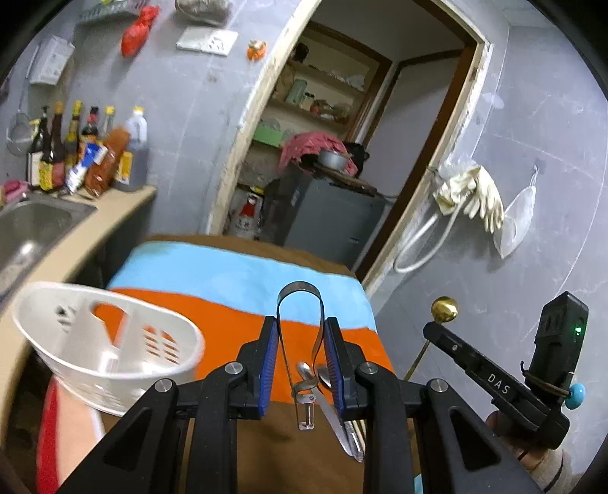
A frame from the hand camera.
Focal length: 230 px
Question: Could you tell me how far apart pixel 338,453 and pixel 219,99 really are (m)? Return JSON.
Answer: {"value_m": 0.832}

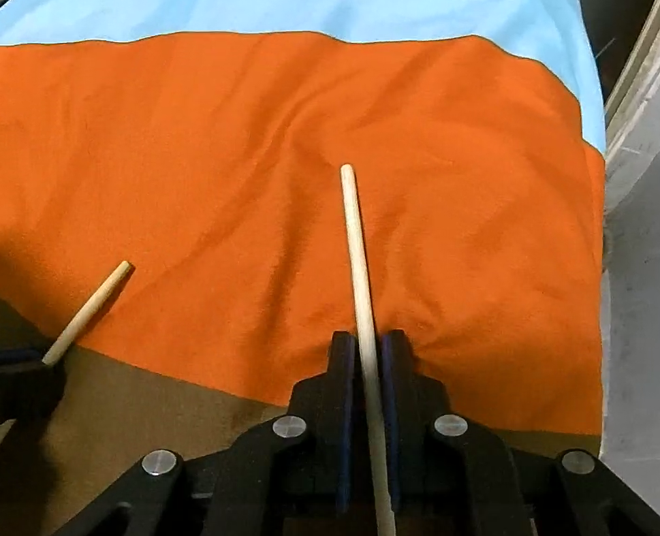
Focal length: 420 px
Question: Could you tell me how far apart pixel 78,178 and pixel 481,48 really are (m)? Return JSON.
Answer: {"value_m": 0.189}

